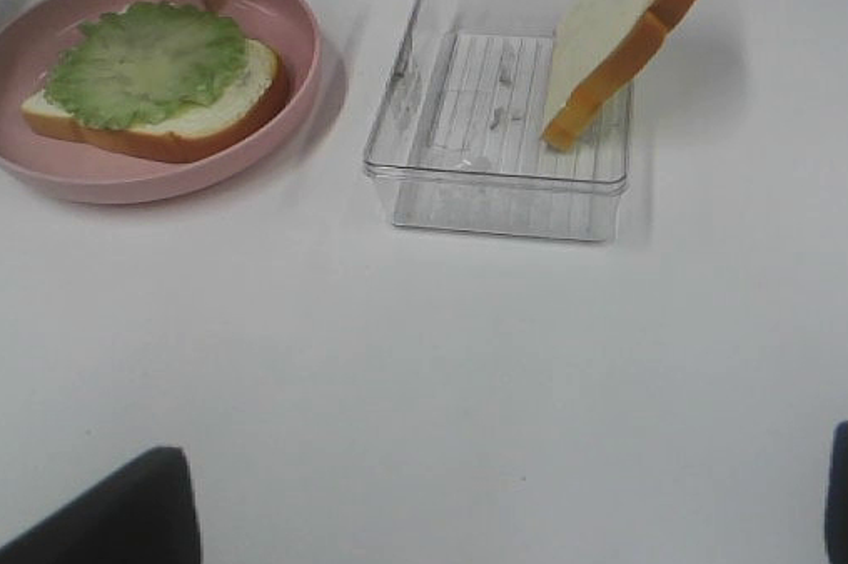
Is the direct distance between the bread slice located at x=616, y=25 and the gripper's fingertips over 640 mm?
No.
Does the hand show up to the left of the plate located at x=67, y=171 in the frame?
No.
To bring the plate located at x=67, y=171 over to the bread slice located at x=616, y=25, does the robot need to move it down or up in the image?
up
